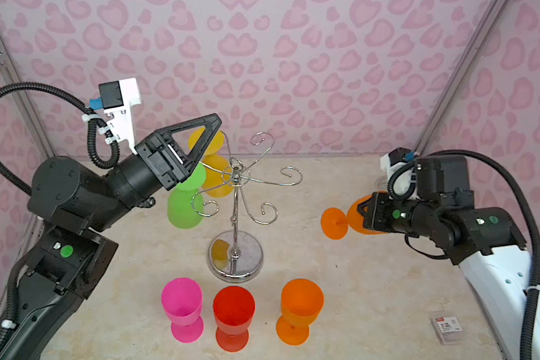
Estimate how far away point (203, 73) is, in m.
1.040
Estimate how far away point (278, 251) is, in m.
1.008
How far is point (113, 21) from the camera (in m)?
0.930
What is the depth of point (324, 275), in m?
0.967
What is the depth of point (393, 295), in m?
0.941
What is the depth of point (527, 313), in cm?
42.5
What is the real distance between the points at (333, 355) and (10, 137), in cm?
98.8
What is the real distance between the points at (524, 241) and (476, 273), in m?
0.071
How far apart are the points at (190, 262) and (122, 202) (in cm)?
55.7
